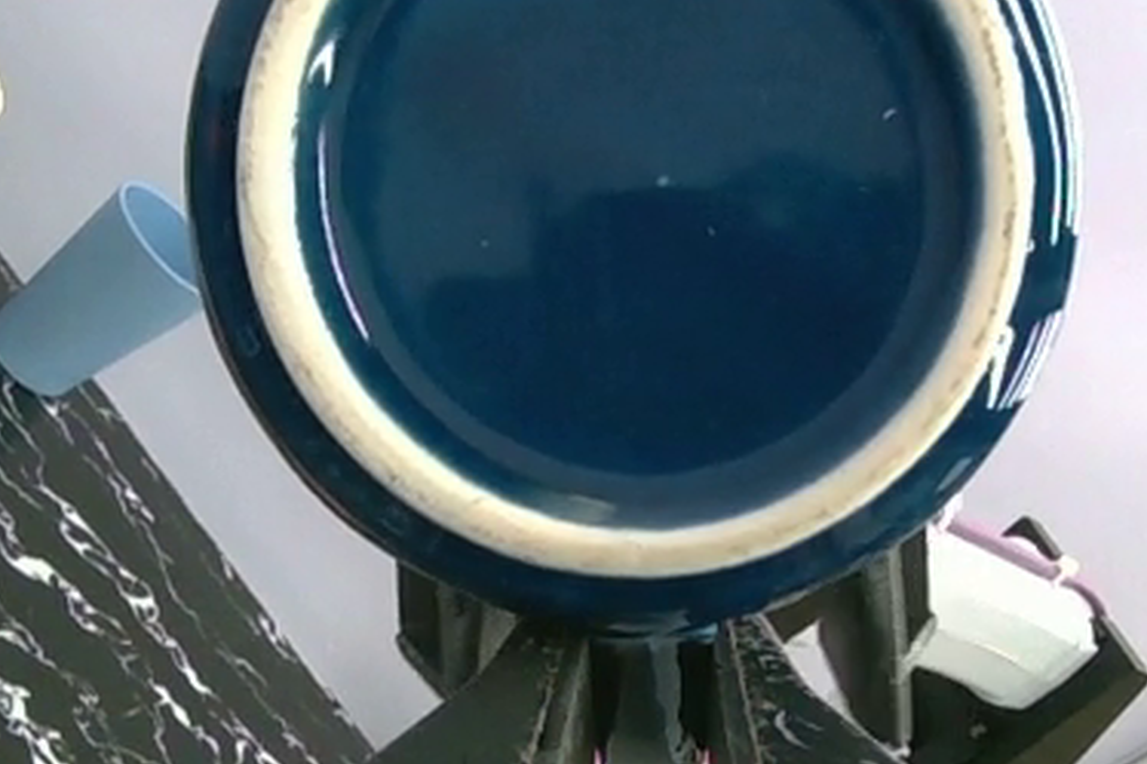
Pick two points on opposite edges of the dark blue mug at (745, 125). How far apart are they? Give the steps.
True size ≈ 8.1 cm
Edge pixels: (223, 343), (1041, 2)
Apparent size = √((1041 - 223)² + (343 - 2)²) = 886 px
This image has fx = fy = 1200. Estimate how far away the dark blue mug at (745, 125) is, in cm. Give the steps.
Distance = focal length × true size / apparent size = 1200 × 8.1 / 886 = 11.0 cm
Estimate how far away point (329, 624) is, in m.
0.89
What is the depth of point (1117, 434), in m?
0.84
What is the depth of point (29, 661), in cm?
60.0
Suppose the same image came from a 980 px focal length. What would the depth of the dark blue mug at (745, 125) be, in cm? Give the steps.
Distance = focal length × true size / apparent size = 980 × 8.1 / 886 = 9.0 cm
